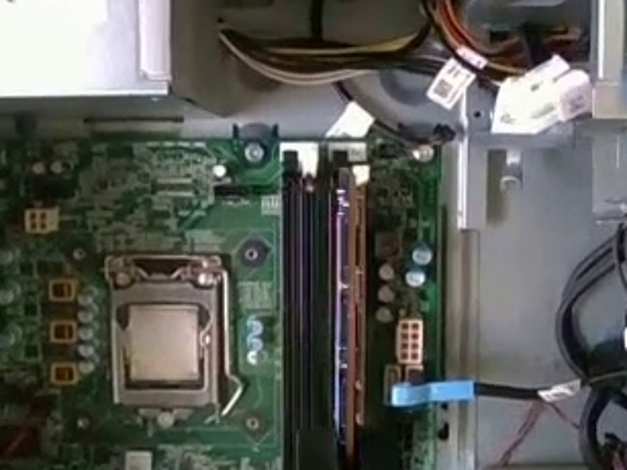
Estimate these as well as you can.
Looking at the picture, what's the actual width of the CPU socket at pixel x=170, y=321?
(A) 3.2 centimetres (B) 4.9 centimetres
(B)
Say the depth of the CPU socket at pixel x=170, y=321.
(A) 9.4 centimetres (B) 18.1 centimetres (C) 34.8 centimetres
(C)
